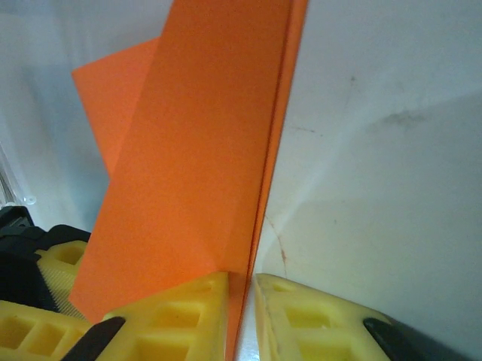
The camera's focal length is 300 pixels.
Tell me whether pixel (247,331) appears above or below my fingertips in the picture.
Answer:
below
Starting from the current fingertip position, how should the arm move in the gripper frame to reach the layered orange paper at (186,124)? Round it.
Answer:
2 centimetres left; 5 centimetres up; 1 centimetre forward
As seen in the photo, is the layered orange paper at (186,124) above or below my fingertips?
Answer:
above
